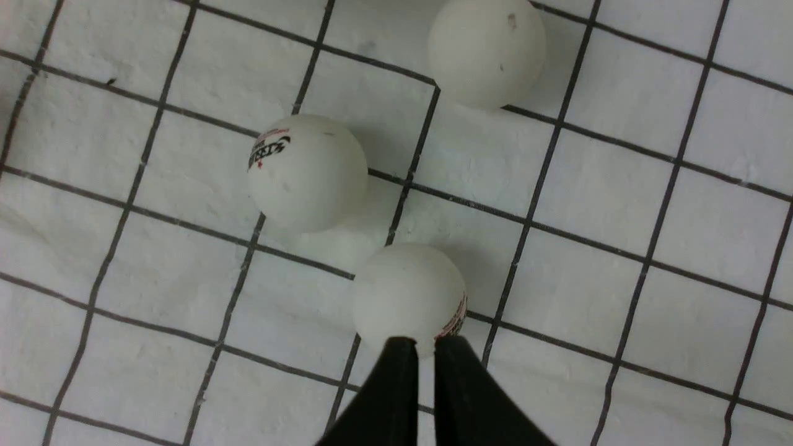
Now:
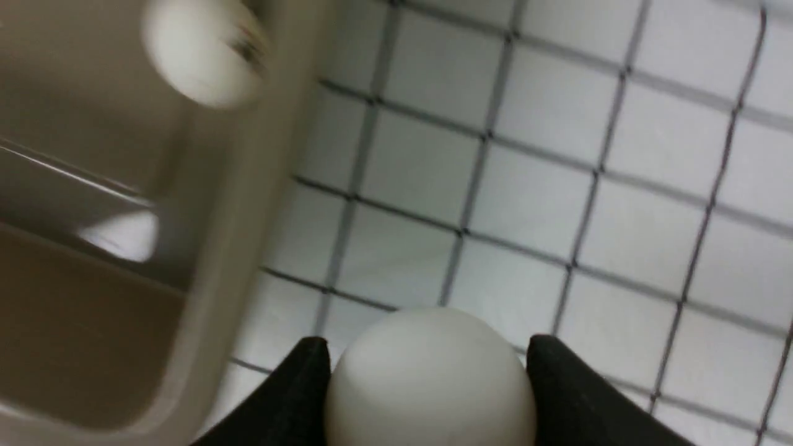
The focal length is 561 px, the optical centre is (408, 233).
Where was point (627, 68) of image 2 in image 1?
out of view
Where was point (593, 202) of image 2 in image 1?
out of view
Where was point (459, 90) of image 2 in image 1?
out of view
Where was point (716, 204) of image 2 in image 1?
out of view
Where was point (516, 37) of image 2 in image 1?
out of view
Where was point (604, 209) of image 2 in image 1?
out of view
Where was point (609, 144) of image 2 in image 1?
out of view
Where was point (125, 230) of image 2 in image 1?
out of view
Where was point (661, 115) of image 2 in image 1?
out of view
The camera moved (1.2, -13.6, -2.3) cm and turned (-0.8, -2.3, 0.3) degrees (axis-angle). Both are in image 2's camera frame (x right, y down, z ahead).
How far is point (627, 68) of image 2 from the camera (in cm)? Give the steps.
Same point in image 1: out of view, so can't triangulate
Depth by eye ≈ 23.0 cm
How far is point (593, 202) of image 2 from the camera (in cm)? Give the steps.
Same point in image 1: out of view, so can't triangulate
Depth by eye ≈ 23.4 cm
